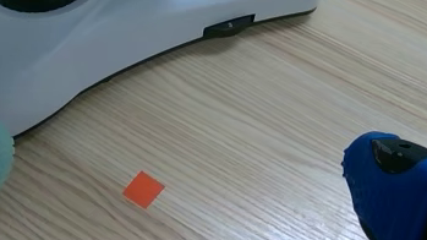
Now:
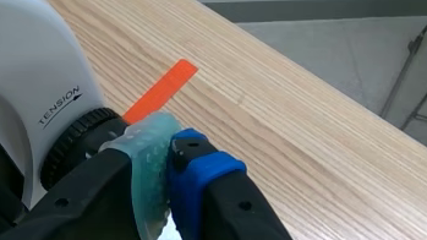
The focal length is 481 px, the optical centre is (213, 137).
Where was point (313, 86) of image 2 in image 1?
out of view
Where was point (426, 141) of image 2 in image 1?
hidden
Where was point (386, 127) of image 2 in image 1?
out of view
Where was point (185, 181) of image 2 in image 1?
on the gripper
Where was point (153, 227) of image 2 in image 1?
on the gripper
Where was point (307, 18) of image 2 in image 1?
out of view
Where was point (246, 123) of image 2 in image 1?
out of view
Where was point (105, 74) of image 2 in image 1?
out of view
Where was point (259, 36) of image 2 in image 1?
out of view
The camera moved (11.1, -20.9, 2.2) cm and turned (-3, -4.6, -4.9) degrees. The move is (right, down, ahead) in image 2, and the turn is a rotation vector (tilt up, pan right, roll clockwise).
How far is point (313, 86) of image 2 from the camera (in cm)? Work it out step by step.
Same point in image 1: out of view, so can't triangulate
Estimated depth ≈ 44.2 cm
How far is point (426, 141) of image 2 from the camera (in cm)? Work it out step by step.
Same point in image 1: hidden, so can't triangulate
Estimated depth ≈ 129.2 cm
